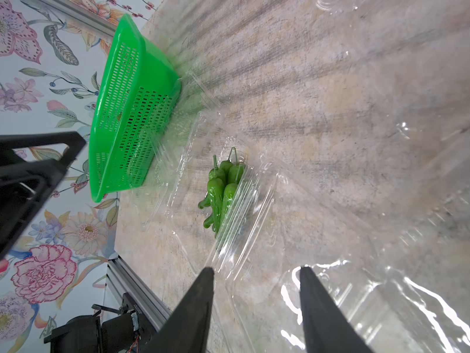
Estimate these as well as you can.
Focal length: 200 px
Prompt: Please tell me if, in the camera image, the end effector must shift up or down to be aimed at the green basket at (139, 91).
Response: Up.

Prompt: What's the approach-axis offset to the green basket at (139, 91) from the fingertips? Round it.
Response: 32 cm.

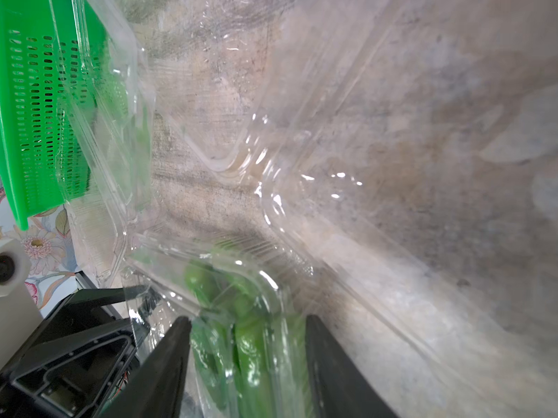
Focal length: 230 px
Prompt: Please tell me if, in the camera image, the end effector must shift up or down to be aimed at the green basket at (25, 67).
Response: Up.

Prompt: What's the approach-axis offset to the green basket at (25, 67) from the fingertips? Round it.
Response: 20 cm.

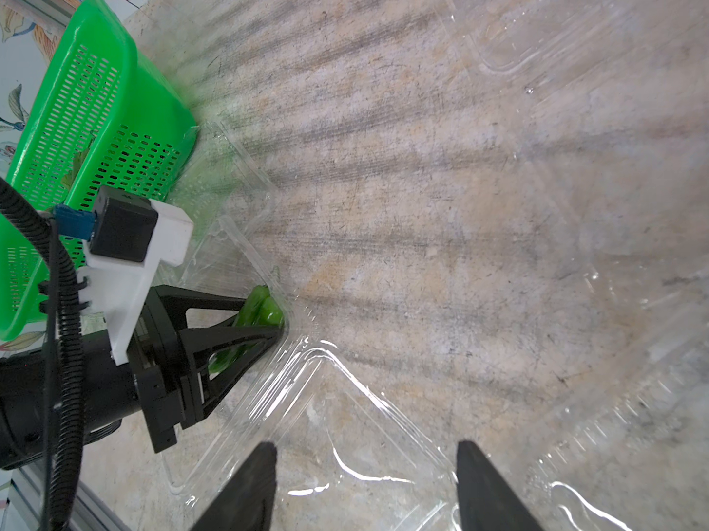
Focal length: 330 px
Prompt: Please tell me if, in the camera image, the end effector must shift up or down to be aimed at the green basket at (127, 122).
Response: Up.

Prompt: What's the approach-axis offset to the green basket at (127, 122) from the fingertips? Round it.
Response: 29 cm.

